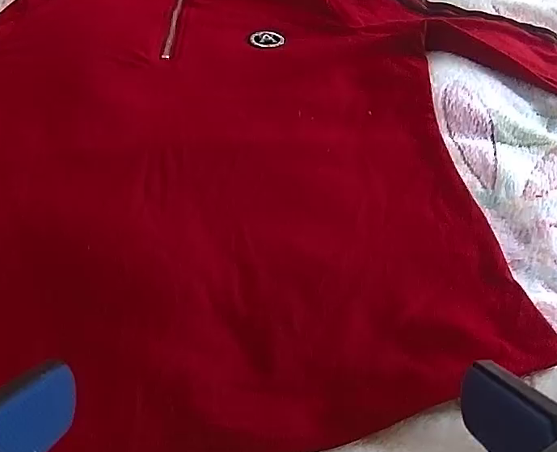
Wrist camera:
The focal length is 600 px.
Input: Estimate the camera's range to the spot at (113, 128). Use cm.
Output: It's about 45.1 cm away.
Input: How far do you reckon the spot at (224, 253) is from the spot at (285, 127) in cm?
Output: Around 13.3 cm.
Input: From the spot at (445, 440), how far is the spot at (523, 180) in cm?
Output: Around 22.3 cm, point to point.
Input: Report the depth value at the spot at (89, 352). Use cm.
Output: About 32.2 cm from the camera.
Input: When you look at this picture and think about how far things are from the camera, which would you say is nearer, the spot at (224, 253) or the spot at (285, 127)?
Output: The closer one is the spot at (224, 253).
